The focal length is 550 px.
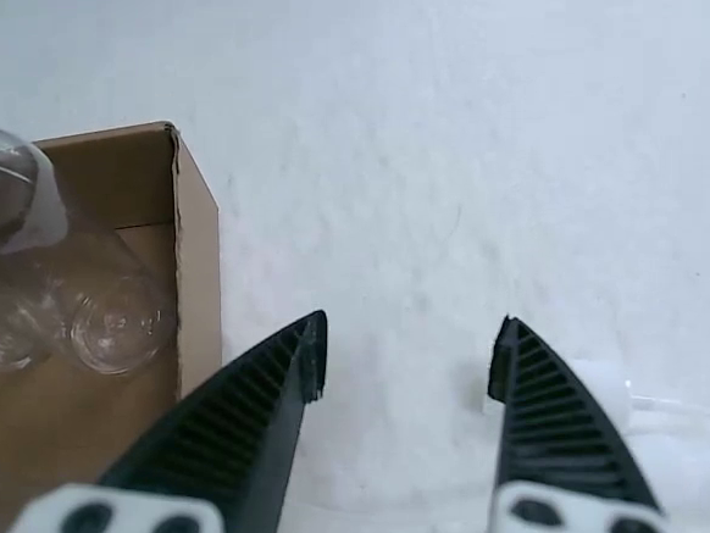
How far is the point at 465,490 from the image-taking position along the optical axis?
0.574 feet

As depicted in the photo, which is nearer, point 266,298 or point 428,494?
point 428,494

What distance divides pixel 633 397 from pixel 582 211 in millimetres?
75

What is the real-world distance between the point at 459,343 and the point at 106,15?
0.857 feet

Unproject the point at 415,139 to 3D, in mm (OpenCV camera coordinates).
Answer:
(27, -56, 245)

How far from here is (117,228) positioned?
23.1cm

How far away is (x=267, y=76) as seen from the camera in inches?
10.68

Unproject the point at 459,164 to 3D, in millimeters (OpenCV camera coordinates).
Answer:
(45, -44, 236)

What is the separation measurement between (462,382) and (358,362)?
0.038 meters

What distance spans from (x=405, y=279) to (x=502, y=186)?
0.060 metres

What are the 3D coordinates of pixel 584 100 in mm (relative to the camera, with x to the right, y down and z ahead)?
(103, -75, 247)

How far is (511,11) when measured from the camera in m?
0.280

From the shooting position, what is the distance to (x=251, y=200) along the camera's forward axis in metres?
0.235

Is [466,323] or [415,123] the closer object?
[466,323]

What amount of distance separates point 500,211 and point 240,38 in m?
0.164

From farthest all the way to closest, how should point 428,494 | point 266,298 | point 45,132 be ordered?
point 45,132, point 266,298, point 428,494

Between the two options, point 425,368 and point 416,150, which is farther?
point 416,150

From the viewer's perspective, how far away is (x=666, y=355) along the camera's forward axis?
0.622ft

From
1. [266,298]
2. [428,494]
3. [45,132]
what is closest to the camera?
[428,494]

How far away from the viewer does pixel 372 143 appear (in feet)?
0.805

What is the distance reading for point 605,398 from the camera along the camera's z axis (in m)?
0.180

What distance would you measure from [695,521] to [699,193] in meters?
0.126

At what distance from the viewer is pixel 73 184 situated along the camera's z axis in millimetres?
200
